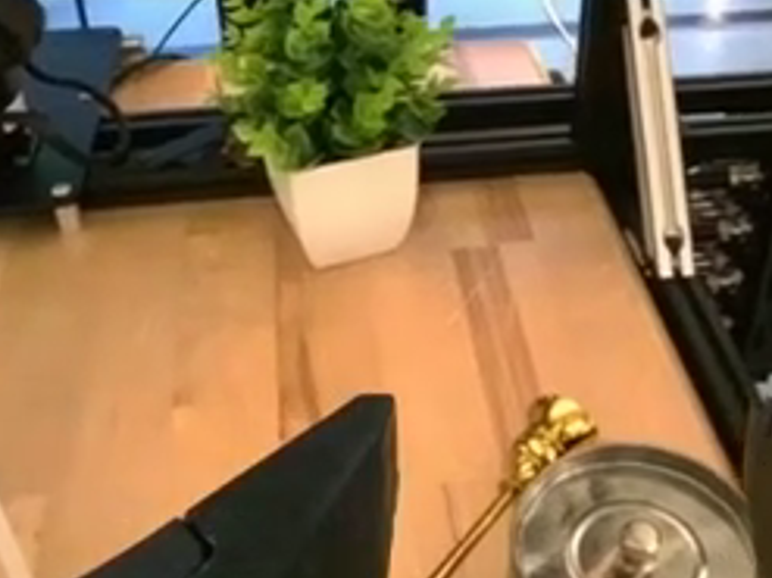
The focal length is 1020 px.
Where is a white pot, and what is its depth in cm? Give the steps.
Location: (345, 201)
Edge pixels: (288, 222), (417, 196)
Size in the image = √((417 − 288)² + (222 − 196)²) = 132 px
True size ≈ 6.7 cm
Distance from the camera = focal length × true size / size in the image = 1020 × 6.7 / 132 = 51.8 cm
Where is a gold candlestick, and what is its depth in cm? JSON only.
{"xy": [567, 413], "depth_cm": 42.3}
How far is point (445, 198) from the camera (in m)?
0.591
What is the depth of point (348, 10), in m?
0.456
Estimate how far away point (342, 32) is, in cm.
46.9
